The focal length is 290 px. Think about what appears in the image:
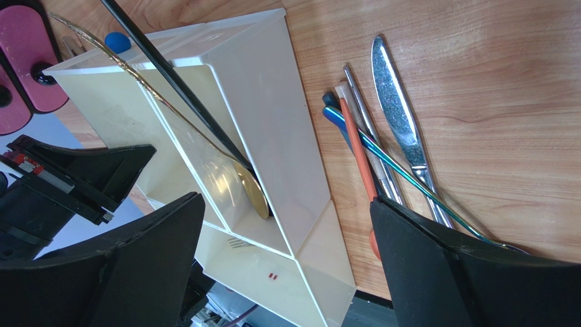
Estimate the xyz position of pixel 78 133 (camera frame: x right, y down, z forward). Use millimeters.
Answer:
(-438, -62, 610)

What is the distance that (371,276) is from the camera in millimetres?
339

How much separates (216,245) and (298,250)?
9.36 inches

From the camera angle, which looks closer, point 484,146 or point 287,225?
point 484,146

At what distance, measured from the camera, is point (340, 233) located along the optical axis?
0.304 m

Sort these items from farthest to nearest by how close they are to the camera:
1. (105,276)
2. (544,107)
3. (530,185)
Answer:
(530,185) → (544,107) → (105,276)

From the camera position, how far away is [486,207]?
19.6 centimetres

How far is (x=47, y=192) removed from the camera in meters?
0.254

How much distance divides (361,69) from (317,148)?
8.0 centimetres

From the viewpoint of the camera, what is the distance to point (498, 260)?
6.1cm

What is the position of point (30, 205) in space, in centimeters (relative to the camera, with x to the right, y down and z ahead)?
(-22.4, 3.8, 25.4)

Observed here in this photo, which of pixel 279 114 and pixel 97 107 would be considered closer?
pixel 279 114

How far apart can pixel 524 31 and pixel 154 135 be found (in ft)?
1.103

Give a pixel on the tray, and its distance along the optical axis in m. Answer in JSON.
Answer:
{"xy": [273, 102], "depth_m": 0.188}

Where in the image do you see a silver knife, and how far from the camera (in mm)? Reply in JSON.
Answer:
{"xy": [401, 122], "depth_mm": 185}

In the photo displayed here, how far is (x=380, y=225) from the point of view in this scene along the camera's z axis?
132 mm

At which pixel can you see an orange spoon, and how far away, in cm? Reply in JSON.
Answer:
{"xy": [356, 153], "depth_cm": 20.7}

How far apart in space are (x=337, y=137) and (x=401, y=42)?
8.7 cm

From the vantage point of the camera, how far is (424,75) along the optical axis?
0.531 feet

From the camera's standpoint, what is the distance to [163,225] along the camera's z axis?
0.103 metres
